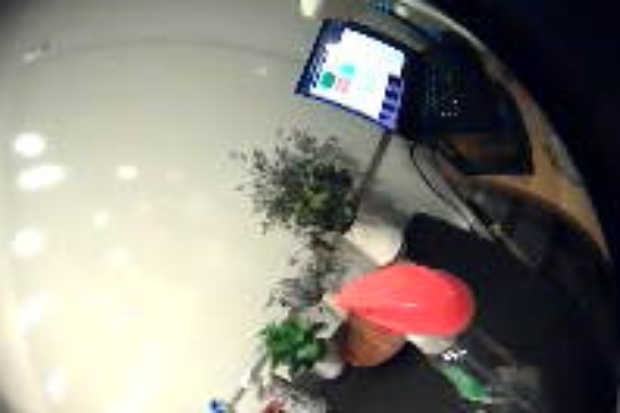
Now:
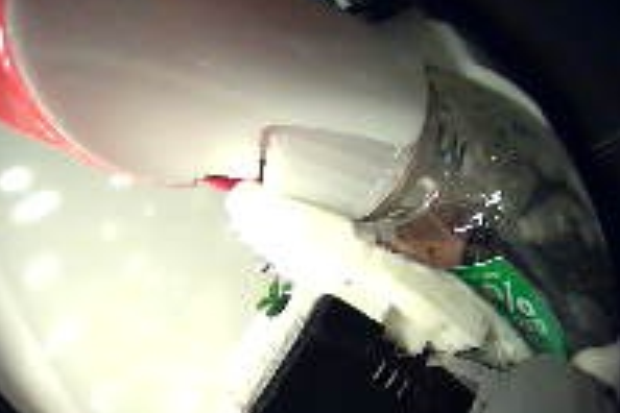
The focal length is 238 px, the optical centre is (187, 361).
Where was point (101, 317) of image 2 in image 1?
[98, 307]
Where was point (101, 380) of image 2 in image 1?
[77, 365]
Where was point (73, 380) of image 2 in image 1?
[45, 360]
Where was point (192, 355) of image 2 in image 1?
[176, 359]
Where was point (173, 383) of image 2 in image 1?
[150, 381]
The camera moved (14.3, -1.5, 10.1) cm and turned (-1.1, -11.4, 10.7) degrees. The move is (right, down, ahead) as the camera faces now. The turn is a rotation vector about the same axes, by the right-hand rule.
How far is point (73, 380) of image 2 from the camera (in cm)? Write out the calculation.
Same point in image 1: (45, 360)
Lens distortion: too large to triangulate
Depth ≈ 155.9 cm
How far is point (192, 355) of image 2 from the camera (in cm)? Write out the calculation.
Same point in image 1: (176, 359)
Lens distortion: small
With the camera's turn undone = (176, 359) rotated by (1.1, 11.4, -10.7) degrees = (223, 352)
Shift in x = 223 − 192 = 31 px
Pixels from centre = 223 − 187 = 36 px
Depth = (focal length × move right − pixels from centre × move ahead) ÷ shift = (238 × 14.3 − 36 × 10.1) ÷ 31 = (3403.4 − 363.6) ÷ 31 = 3039.8 ÷ 31 = 98.1 cm
